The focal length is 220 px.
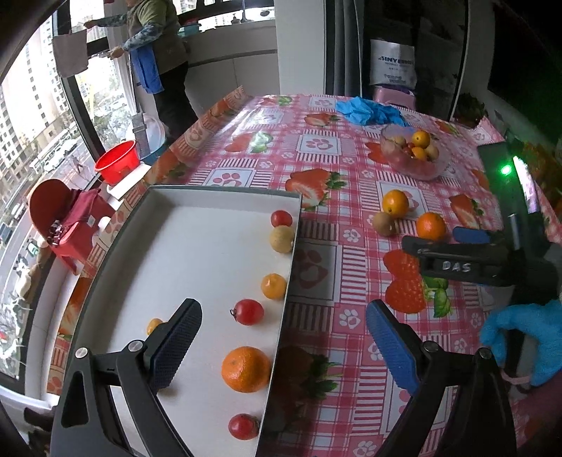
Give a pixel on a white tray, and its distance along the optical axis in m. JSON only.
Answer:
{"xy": [196, 252], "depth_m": 0.224}

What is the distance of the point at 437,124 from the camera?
1.433ft

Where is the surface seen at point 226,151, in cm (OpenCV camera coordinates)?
(-10.2, -15.8, 35.3)

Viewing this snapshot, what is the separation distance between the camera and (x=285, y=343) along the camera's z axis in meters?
0.17

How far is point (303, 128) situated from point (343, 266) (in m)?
0.31

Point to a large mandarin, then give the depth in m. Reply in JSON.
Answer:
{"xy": [246, 369], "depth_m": 0.128}

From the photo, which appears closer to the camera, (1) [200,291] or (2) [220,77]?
(1) [200,291]

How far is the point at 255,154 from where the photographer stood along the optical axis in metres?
0.34

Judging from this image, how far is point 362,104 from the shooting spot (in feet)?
1.34

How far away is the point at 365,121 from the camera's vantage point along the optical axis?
1.291 feet

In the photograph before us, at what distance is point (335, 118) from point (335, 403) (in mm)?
505

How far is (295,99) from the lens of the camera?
503mm

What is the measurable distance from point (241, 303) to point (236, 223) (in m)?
0.11

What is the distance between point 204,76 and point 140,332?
1518 millimetres

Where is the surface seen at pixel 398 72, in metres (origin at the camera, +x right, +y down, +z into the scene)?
(0.664, -0.971, 0.843)

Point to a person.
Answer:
[154, 53]

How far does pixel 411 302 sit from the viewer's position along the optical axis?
180 mm

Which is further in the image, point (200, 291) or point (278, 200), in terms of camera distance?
point (278, 200)

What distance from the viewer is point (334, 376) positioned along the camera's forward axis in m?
0.15

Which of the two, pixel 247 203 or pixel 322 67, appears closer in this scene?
pixel 247 203
